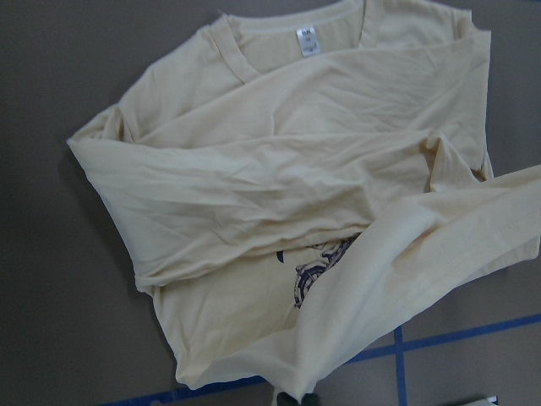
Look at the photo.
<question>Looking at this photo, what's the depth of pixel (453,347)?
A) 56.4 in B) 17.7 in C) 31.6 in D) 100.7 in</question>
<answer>B) 17.7 in</answer>
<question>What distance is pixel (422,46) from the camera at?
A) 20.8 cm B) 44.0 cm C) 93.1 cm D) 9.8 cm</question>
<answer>B) 44.0 cm</answer>
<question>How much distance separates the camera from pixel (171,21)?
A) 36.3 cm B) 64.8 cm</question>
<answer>A) 36.3 cm</answer>
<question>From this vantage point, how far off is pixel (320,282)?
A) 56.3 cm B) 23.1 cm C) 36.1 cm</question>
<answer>B) 23.1 cm</answer>
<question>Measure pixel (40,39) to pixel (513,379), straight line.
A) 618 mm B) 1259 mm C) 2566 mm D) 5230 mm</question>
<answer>A) 618 mm</answer>
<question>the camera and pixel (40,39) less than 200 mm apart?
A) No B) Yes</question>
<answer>A) No</answer>
